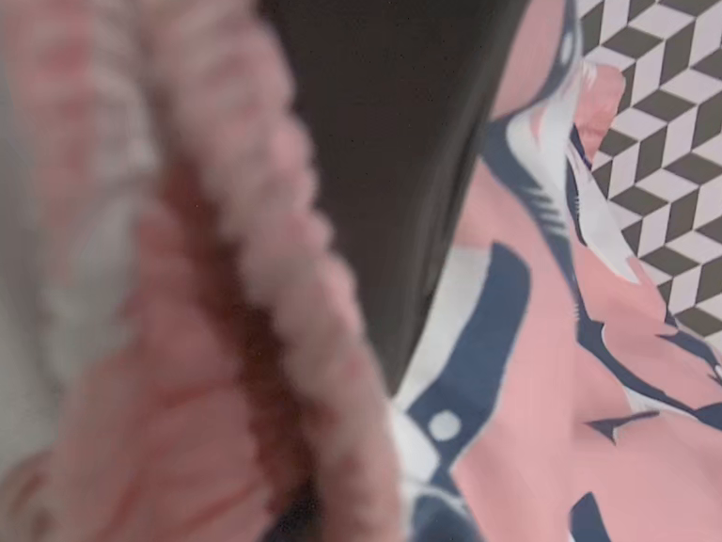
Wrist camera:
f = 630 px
Question: which is deeper point column 638, row 456 or point column 649, row 171
Answer: Point column 649, row 171.

Question: Let me know the depth of point column 698, row 152.
Answer: 53.8 cm.

Question: Is it the case that point column 712, row 290 is closer to the camera than point column 467, row 332?
Answer: No.

Question: Point column 699, row 15 or point column 652, row 470: which one is farther away from the camera?
Answer: Point column 699, row 15.

Question: Tell me the distance between point column 698, row 152 and point column 699, row 15.
Answer: 8.3 cm.

Question: Judging from the image, how far is point column 467, row 332 from point column 649, row 171?
Answer: 46.2 cm.

